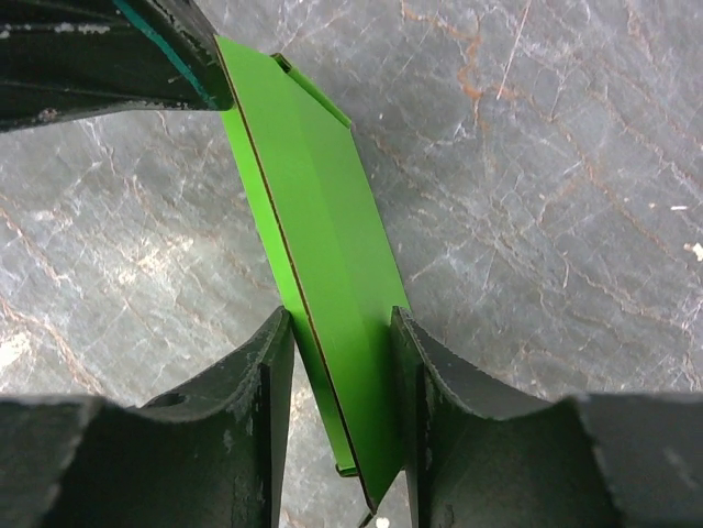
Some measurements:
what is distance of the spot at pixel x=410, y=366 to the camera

0.106m

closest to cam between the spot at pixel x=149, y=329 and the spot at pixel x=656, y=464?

the spot at pixel x=656, y=464

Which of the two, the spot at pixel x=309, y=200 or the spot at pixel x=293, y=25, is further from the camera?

the spot at pixel x=293, y=25

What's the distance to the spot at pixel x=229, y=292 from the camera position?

0.209m

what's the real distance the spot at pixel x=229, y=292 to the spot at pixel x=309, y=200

0.097m

